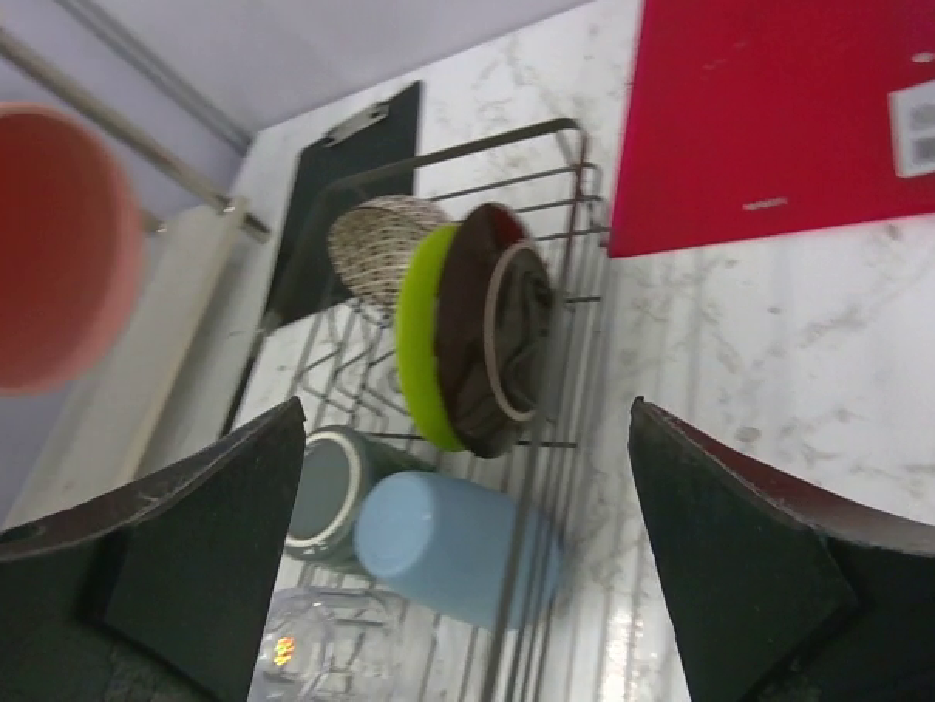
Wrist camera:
> Poking the light-blue cup @ [433, 532] so it drifts away from the pink cup @ [62, 252]: right or left side, as the camera sees it?
left
> If the image were rotated by 180 degrees, would the light-blue cup @ [433, 532] lie to the right or left of the pink cup @ [62, 252]?
left
> If you cropped rows off the bottom of the photo one at a time, which of the pink cup @ [62, 252] or the light-blue cup @ [433, 532] would disappear first?
the light-blue cup
> With a dark bar growing down from the image's top, would the light-blue cup @ [433, 532] stay uncovered longer than the pink cup @ [62, 252]?
yes
